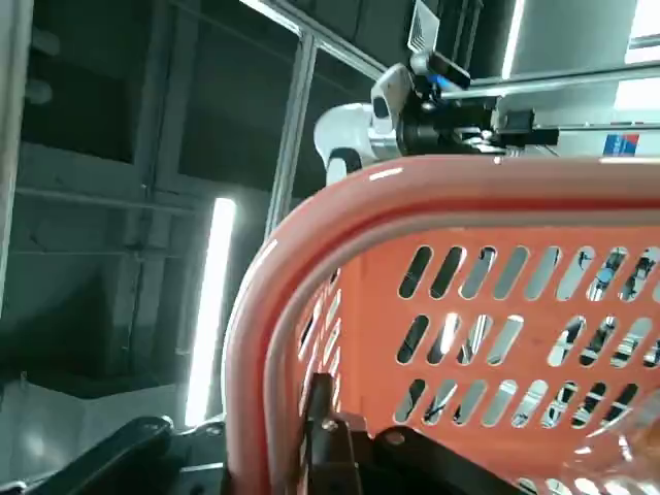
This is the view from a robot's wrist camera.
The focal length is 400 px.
Question: Which has the lower depth value, the point at (321, 136) or the point at (219, 52)?
Answer: point at (321, 136)

Question: What is the distance between the camera and the point at (58, 40)? Measure in millimetres. Digits only.
Answer: 2157

Question: Kindly provide the distance between the point at (390, 189) and the point at (305, 257). Measure in millimetres. Digits only.
Answer: 21

Question: What's the depth of the point at (263, 419) in this frame? Measure in millimetres. Digits only.
Answer: 89

